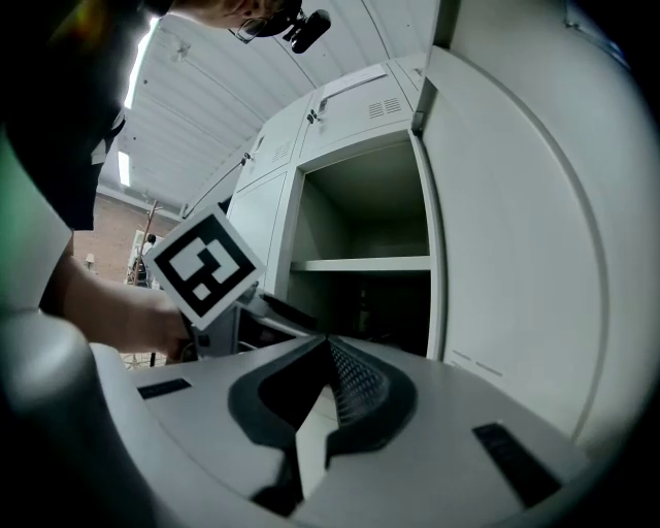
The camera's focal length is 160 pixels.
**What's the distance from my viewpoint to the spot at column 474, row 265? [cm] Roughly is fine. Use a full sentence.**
From the lens, the spot at column 474, row 265 is about 11 cm away.

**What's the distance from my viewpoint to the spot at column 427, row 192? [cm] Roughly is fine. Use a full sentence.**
The camera depth at the spot at column 427, row 192 is 17 cm.

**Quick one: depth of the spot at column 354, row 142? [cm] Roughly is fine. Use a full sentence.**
The spot at column 354, row 142 appears at a camera distance of 25 cm.

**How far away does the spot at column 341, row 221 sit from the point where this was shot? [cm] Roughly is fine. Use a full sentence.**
In camera coordinates, the spot at column 341, row 221 has a depth of 55 cm.

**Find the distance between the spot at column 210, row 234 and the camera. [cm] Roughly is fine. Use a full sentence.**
The distance from the camera to the spot at column 210, row 234 is 9 cm.

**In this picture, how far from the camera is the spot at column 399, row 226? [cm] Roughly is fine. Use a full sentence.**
From where the picture was taken, the spot at column 399, row 226 is about 57 cm away.

